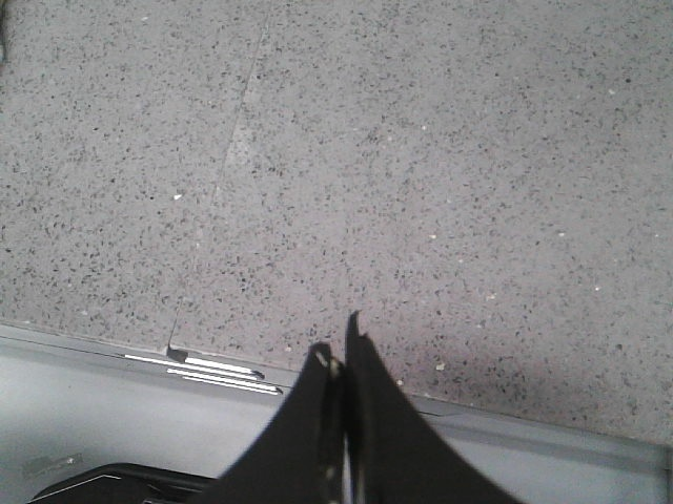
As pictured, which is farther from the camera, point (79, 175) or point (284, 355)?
point (79, 175)

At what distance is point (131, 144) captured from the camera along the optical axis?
31.2cm

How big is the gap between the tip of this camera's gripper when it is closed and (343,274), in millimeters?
169

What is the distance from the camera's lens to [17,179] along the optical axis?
1.000 feet

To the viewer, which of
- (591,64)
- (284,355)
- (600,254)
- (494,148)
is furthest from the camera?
(591,64)

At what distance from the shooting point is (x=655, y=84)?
0.331 metres

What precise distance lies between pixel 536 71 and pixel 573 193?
8.6 centimetres

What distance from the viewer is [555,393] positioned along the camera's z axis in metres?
0.265

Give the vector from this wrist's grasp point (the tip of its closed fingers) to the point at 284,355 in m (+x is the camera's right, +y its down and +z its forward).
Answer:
(-0.028, 0.028, 0.153)

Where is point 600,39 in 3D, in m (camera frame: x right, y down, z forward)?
(0.176, -0.132, 0.343)

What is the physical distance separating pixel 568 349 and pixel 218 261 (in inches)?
7.58

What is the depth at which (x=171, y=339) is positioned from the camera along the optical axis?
273 millimetres

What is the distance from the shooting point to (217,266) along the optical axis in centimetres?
28.7

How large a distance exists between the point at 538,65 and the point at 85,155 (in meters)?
0.287

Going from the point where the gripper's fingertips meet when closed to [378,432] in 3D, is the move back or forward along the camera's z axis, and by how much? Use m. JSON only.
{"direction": "back", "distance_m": 0.039}

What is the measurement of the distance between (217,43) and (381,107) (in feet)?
0.377

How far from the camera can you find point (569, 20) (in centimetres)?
34.9

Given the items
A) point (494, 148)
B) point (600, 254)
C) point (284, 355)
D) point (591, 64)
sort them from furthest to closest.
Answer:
point (591, 64) → point (494, 148) → point (600, 254) → point (284, 355)

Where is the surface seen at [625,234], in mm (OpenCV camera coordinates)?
(165, -3, 295)

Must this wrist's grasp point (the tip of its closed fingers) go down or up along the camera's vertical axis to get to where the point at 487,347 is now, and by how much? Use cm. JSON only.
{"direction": "down", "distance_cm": 2.4}

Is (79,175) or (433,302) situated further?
(79,175)

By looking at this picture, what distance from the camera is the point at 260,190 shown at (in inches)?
11.90

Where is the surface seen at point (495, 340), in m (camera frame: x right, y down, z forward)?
(0.086, 0.053, 0.273)

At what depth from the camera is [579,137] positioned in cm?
31.7

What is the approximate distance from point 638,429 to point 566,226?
111 millimetres

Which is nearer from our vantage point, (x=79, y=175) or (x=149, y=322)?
(x=149, y=322)

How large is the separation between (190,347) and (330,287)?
80 mm
